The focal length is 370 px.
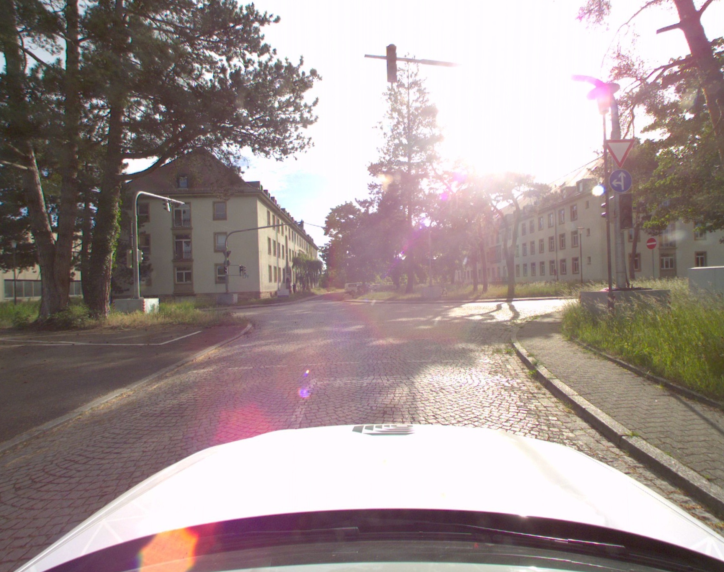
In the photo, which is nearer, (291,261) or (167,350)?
(167,350)

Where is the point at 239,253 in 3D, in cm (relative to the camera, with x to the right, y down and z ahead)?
(-1358, -362, 4203)

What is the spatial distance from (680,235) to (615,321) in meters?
49.0

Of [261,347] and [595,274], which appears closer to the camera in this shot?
[261,347]

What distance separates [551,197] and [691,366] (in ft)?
84.9

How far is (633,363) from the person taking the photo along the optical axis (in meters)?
5.65

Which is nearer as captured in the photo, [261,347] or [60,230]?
[261,347]

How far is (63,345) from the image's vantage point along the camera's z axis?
1034 cm

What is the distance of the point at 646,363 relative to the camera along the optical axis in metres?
5.41

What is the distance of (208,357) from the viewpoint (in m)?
8.90

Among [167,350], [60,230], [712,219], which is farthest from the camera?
[712,219]

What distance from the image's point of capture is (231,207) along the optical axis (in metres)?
42.0

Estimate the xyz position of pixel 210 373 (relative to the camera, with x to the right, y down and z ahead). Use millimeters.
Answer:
(-2772, 1579, 6955)

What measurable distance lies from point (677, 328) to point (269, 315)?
57.3ft

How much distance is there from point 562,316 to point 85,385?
10672mm

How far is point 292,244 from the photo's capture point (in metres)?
64.8

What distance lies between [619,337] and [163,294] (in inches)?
1739

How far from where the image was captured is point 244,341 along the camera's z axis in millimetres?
10951

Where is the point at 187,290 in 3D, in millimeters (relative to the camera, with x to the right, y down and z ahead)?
(-19191, 544, 41951)

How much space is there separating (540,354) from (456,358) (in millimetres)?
1603

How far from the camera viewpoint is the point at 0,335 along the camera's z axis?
12423mm

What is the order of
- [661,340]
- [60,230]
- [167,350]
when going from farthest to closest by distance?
[60,230] > [167,350] > [661,340]

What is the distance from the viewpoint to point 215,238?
42121mm
